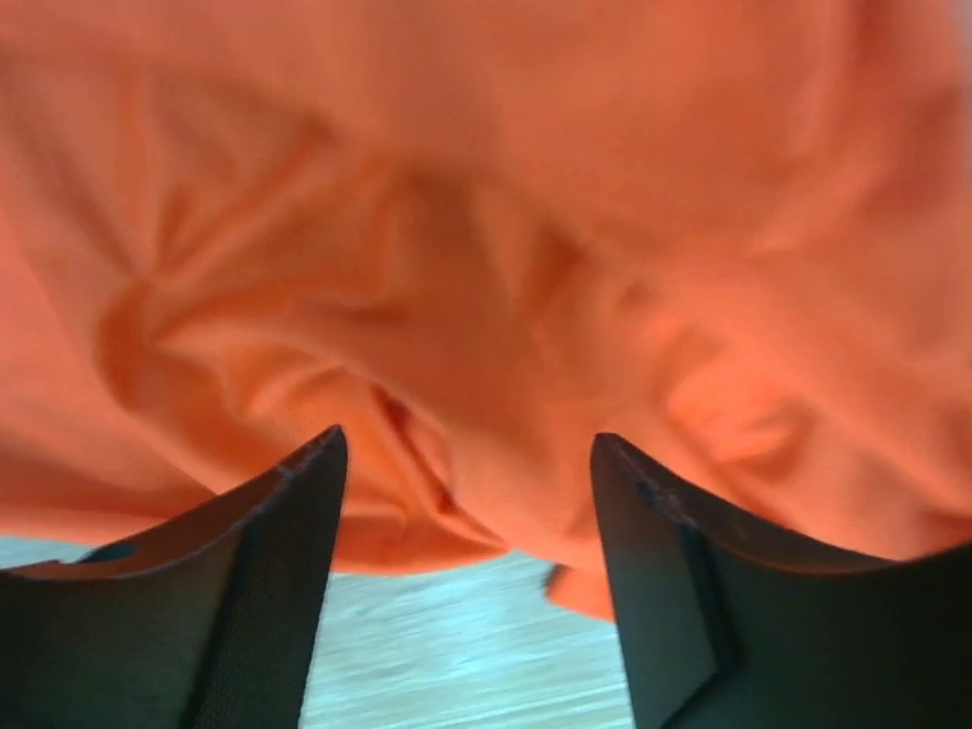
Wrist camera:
The cloth at (480, 236) sits 17.0 cm from the camera.
